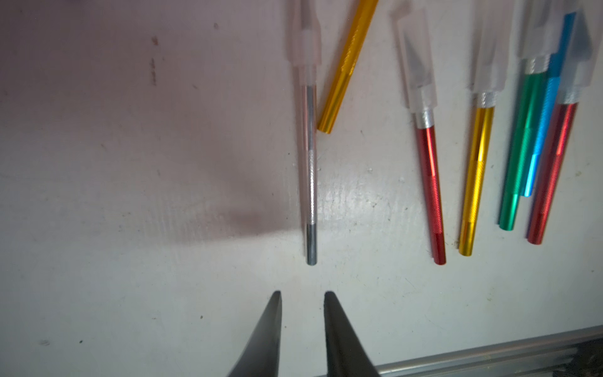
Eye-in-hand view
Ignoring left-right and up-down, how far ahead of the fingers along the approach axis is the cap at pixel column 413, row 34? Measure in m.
0.06 m
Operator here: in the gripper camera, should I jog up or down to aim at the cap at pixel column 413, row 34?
Up
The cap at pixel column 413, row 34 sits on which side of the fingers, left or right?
Right
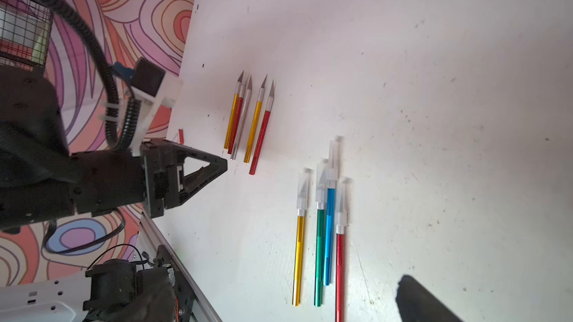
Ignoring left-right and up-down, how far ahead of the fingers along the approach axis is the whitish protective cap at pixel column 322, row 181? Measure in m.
0.17 m
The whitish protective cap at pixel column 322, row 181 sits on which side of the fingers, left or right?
Right
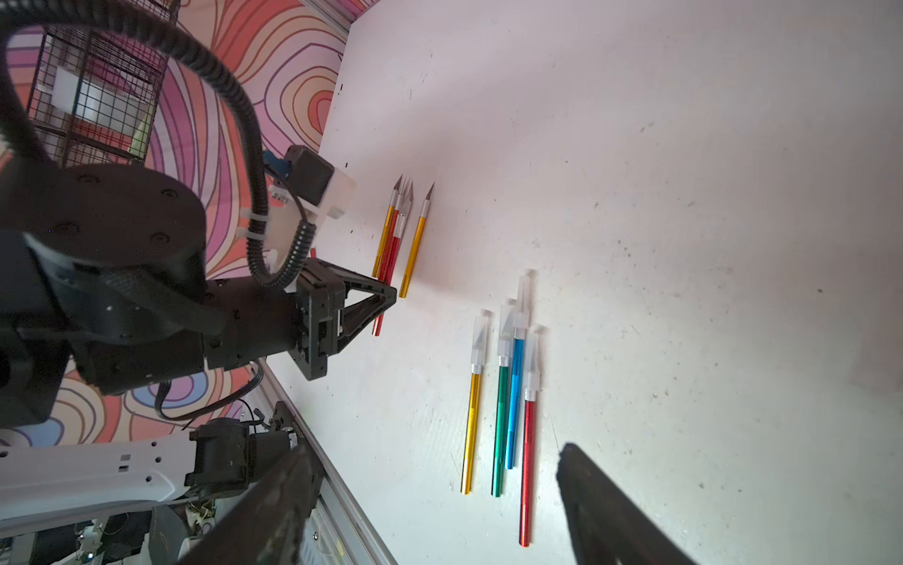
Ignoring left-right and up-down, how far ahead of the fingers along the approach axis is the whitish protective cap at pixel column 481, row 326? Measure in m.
0.18 m
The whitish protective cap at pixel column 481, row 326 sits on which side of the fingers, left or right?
Right
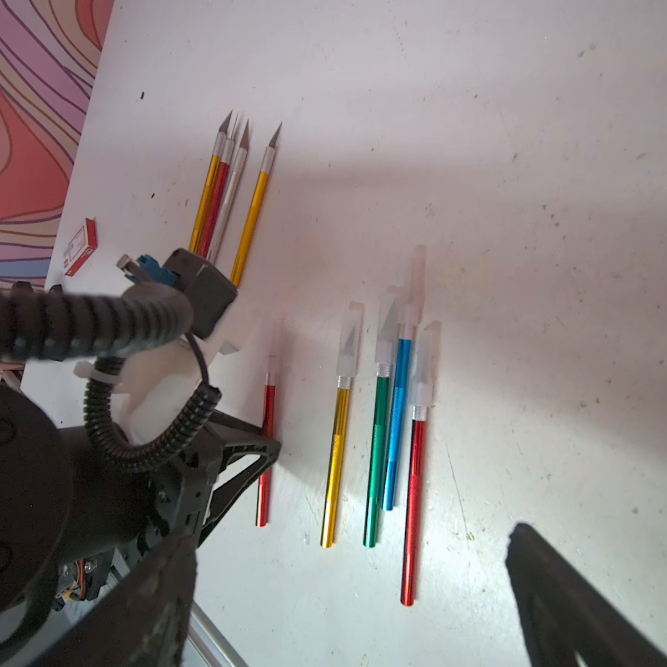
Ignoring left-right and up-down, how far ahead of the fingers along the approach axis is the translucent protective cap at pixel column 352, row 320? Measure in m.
0.16 m
